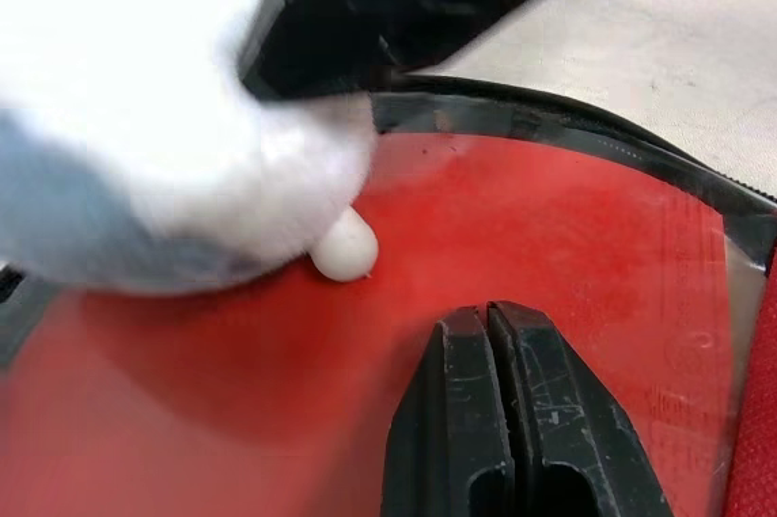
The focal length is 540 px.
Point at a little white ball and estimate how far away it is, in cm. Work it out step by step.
Location: (345, 253)
Edge pixels: (324, 275), (371, 228)
Size in the image = √((371 − 324)² + (275 − 228)²) = 66 px
Physical size ≈ 1.3 cm
Depth = focal length × physical size ÷ size in the image = 540 × 1.3 ÷ 66 = 10.6 cm
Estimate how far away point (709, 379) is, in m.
0.093
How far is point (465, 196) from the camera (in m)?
0.122
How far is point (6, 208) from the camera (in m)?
0.067
